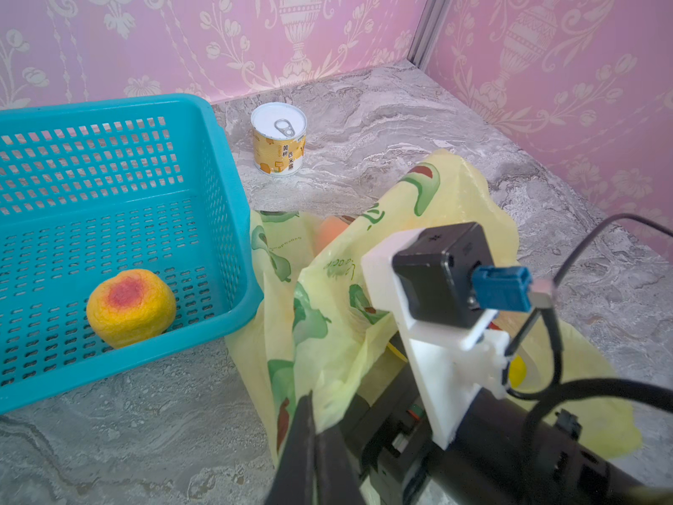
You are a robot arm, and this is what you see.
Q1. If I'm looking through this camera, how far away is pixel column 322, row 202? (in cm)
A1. roughly 39.5 cm

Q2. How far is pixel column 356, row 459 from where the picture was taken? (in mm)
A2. roughly 133 mm

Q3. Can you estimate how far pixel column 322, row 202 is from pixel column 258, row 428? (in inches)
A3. roughly 10.3 in

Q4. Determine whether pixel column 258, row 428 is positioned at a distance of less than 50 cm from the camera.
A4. yes

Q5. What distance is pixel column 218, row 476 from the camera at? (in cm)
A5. roughly 22.5 cm

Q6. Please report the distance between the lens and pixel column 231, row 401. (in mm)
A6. roughly 253 mm

